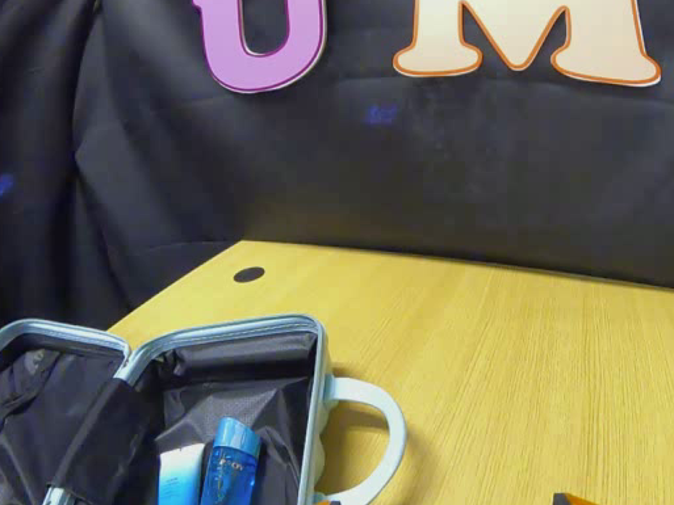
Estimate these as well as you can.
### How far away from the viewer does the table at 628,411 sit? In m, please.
0.321 meters

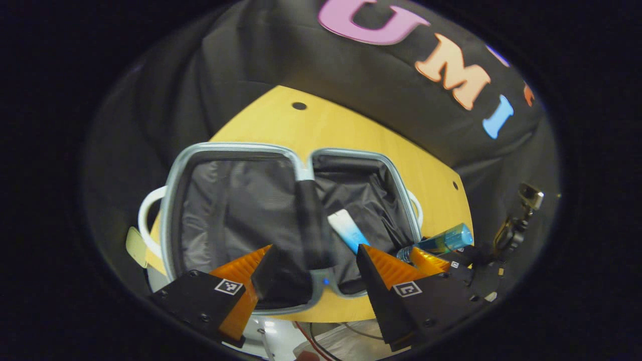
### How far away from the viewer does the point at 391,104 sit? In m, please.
0.468 meters

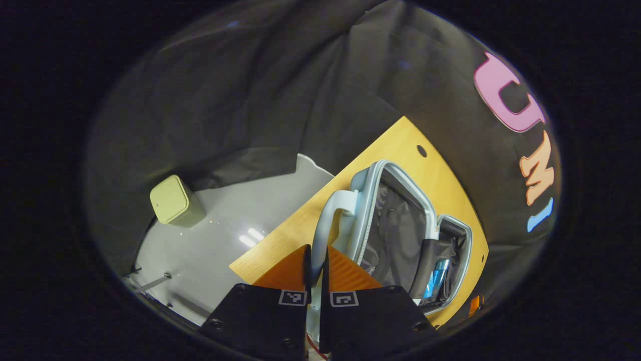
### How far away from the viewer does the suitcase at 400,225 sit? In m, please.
0.267 meters

